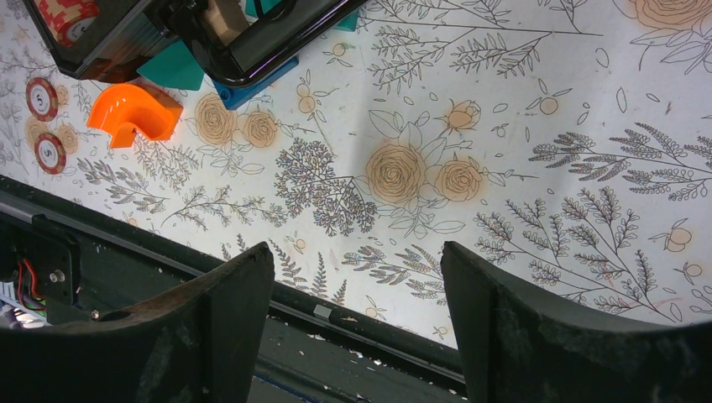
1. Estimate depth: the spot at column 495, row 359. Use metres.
0.092
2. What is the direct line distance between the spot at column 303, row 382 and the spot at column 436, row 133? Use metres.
0.228
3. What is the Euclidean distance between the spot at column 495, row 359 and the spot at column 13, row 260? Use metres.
0.495
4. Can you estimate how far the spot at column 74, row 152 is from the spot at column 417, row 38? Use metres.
0.331
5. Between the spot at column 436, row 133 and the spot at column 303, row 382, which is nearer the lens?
spot at column 436, row 133
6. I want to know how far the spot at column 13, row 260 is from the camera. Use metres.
0.381
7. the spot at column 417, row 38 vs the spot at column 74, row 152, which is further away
spot at column 74, row 152
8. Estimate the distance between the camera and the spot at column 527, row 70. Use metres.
0.203
